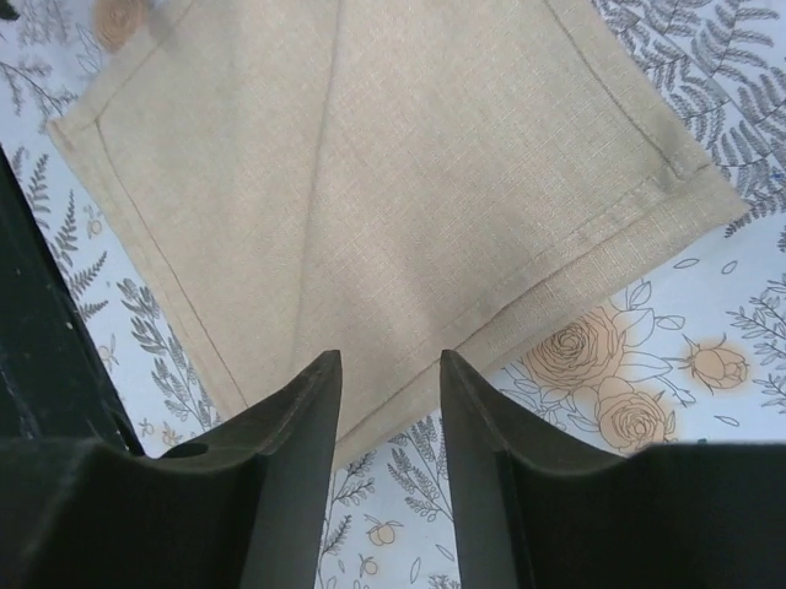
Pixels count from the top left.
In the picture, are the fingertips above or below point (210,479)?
above

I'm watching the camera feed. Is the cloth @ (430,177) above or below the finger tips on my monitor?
above

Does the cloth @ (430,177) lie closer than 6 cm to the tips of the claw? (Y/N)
N

